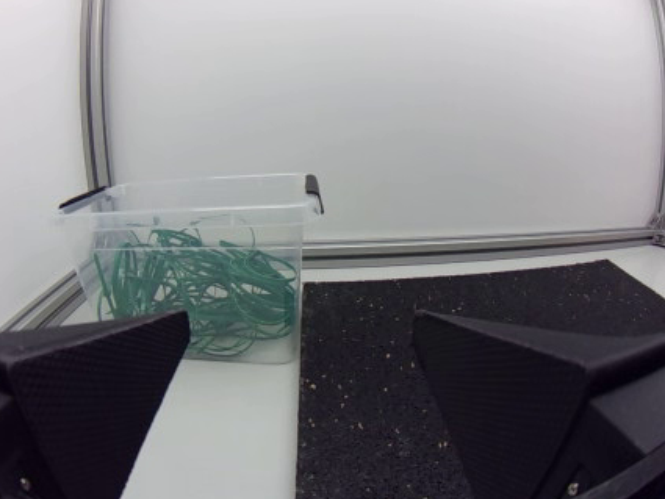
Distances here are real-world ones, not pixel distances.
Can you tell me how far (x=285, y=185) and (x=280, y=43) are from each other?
0.270m

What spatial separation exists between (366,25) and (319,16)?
0.268 ft

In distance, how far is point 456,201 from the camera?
63.7 centimetres

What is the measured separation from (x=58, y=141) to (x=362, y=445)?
591 mm

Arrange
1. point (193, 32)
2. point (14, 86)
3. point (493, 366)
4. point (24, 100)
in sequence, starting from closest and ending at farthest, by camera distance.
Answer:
point (493, 366) → point (14, 86) → point (24, 100) → point (193, 32)

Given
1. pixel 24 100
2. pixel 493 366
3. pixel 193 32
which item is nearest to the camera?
pixel 493 366

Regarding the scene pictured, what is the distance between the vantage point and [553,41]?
1.745 feet

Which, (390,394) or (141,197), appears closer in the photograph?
(390,394)

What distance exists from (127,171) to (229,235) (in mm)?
426

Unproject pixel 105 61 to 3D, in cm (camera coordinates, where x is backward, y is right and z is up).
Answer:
(-48.2, -40.8, 33.9)

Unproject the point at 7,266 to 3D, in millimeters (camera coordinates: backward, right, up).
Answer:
(-320, -424, -33)

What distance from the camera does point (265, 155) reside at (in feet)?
1.918

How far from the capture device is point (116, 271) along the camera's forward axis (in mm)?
308

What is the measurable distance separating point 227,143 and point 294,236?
354 millimetres

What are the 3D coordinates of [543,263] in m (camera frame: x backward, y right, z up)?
(-0.608, 0.415, -0.034)

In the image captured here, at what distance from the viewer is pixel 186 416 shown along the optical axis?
0.278m

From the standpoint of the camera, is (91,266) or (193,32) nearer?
(91,266)

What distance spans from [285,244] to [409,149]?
38.4 centimetres

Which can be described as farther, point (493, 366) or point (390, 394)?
point (390, 394)

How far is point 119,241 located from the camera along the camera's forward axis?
29.1cm

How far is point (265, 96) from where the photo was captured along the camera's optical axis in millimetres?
548

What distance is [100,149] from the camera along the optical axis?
51.4 centimetres

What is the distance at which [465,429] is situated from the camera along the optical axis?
0.257 ft
